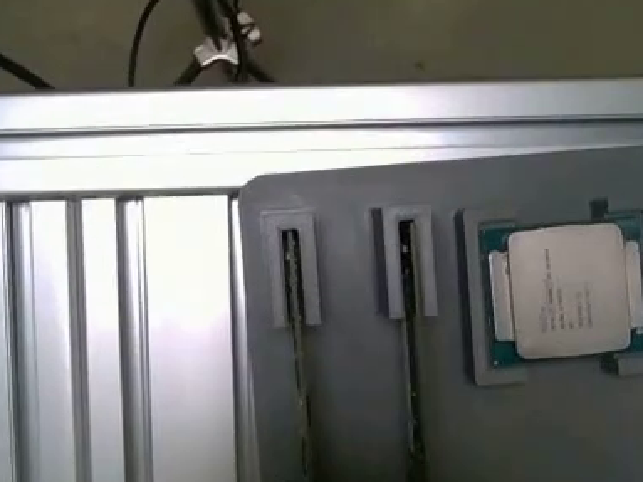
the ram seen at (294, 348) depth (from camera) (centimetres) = 21.1
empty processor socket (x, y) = no empty processor socket in this image
